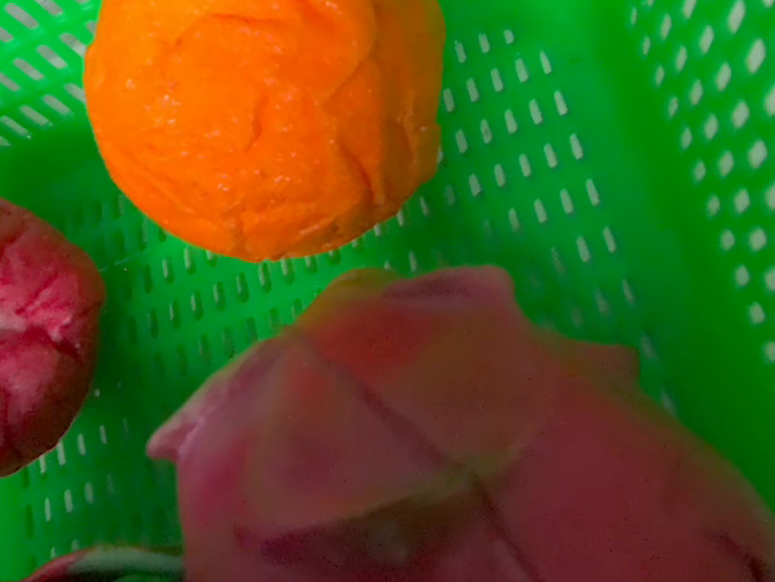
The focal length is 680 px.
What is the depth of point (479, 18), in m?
0.177
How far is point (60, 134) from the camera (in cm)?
18.5
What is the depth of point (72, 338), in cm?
15.8
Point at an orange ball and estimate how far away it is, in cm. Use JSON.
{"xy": [264, 58], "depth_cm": 11.2}
